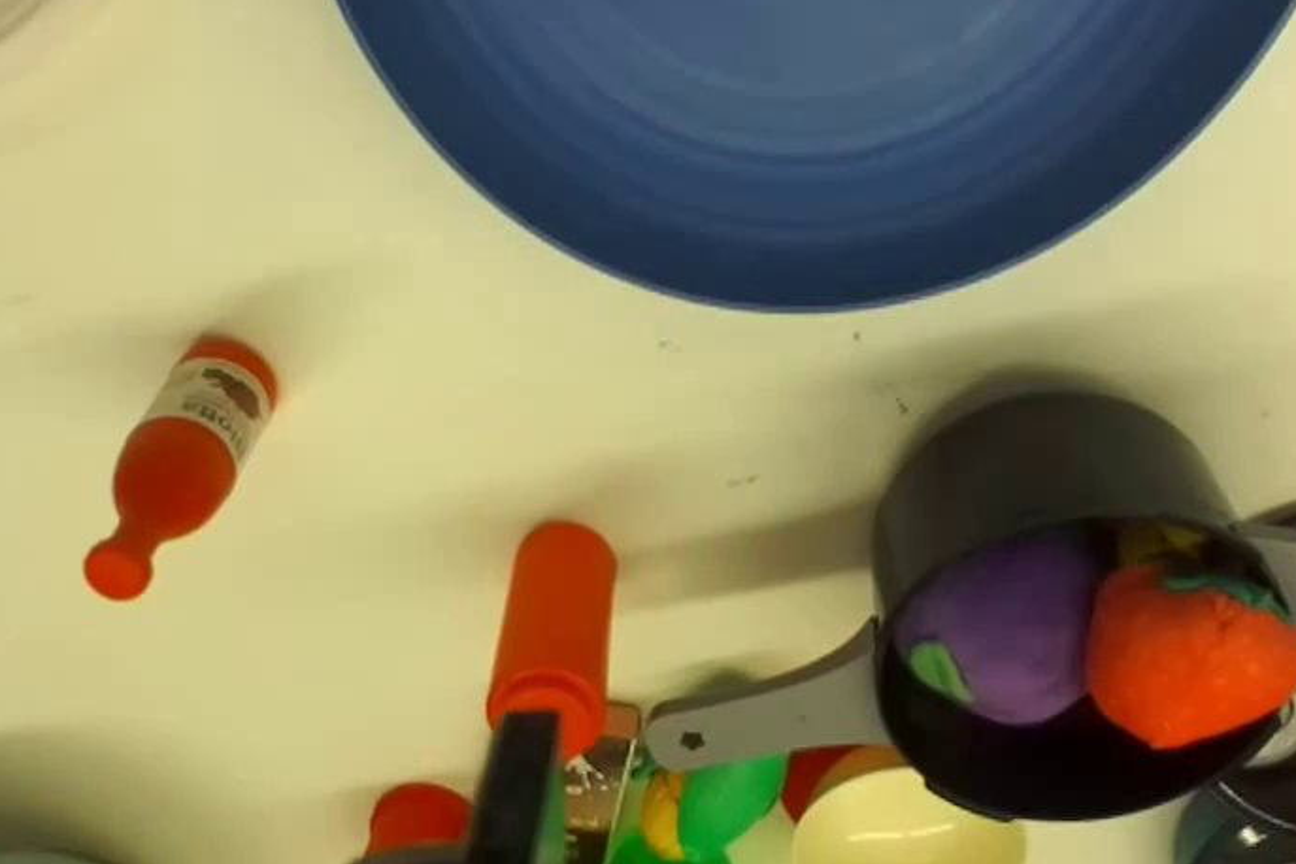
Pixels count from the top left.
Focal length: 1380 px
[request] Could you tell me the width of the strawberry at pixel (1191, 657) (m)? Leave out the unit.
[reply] 0.053
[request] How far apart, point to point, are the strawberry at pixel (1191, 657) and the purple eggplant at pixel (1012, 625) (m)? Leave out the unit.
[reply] 0.049
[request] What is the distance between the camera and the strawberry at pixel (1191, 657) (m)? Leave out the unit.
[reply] 0.357
